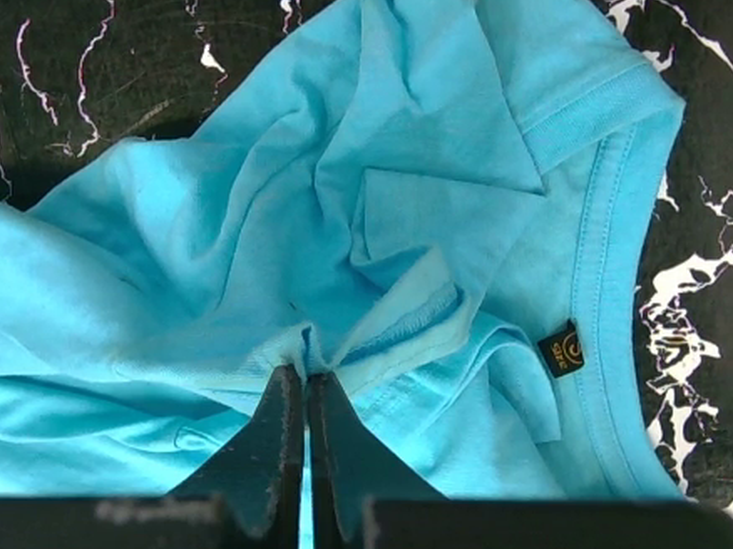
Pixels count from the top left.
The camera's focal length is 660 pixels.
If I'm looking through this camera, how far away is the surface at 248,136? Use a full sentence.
In this image, the depth of the surface at 248,136 is roughly 24.0 cm.
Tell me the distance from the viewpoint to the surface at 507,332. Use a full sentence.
Along the camera's viewing axis, the surface at 507,332 is 25.3 cm out.
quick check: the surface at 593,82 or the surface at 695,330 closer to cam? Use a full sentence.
In the depth comparison of the surface at 593,82 and the surface at 695,330, the closer one is the surface at 593,82.
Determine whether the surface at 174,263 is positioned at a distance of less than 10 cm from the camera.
no
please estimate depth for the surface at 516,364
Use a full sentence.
From where the picture was taken, the surface at 516,364 is about 25.5 cm away.
